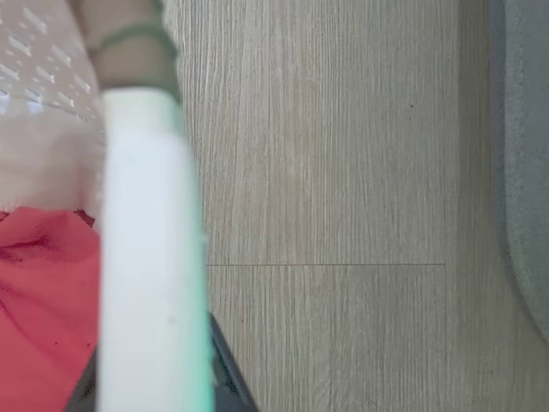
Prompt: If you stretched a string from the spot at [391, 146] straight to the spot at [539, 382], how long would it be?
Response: Approx. 8.1 in

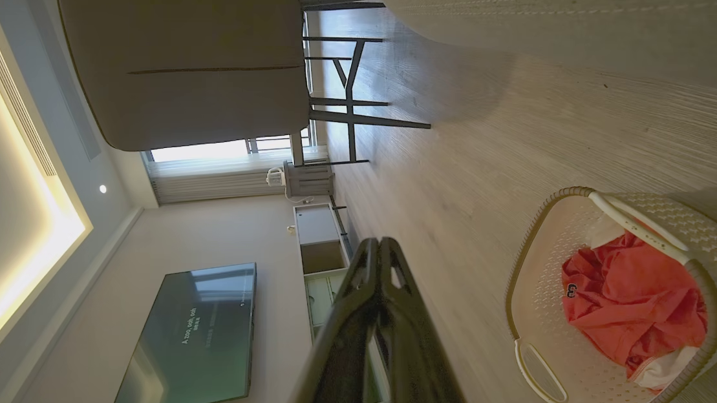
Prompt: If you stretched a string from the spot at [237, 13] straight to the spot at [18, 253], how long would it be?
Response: Approx. 114.5 in

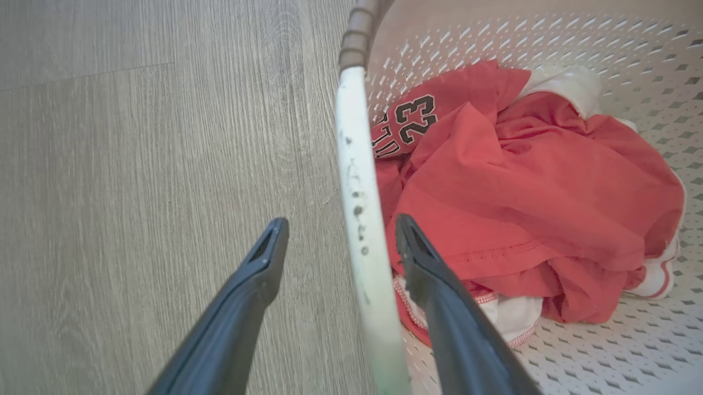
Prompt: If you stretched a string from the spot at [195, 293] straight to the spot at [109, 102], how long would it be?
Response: Approx. 7.8 in

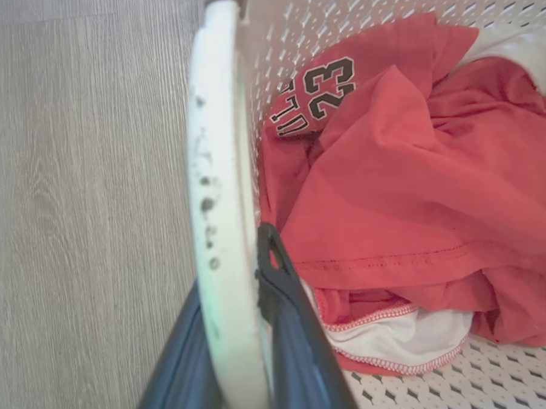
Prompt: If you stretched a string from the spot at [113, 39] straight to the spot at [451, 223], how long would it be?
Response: Approx. 17.4 in

